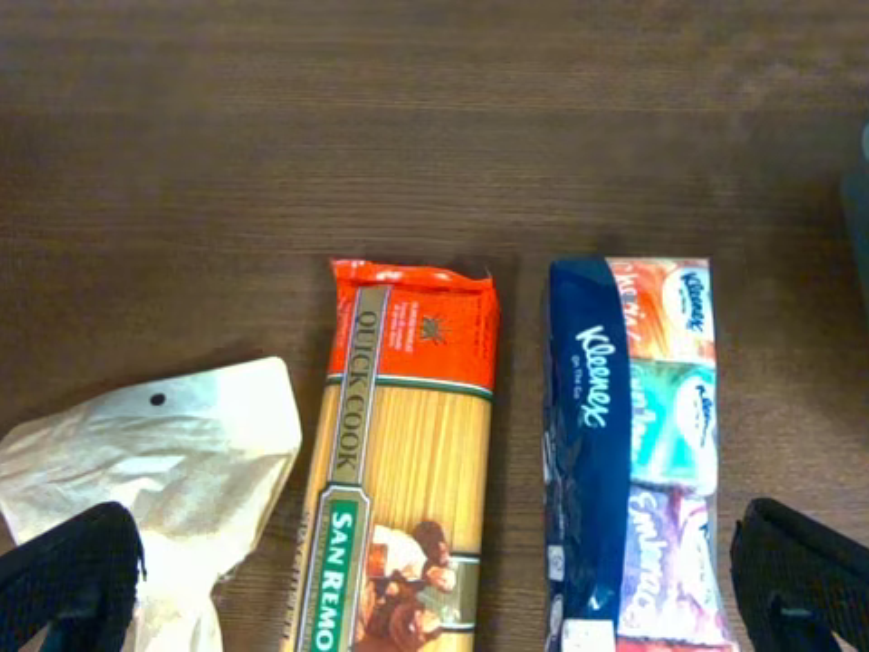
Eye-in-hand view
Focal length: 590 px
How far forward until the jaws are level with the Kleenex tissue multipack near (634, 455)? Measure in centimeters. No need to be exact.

11 centimeters

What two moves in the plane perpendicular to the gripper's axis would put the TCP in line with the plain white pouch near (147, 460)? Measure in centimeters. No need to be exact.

left by 15 centimeters / down by 11 centimeters

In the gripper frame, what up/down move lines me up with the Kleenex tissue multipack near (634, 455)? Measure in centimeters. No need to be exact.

down by 7 centimeters

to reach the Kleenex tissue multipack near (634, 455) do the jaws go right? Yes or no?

yes

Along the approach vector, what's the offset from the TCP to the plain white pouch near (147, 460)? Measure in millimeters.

153 millimeters

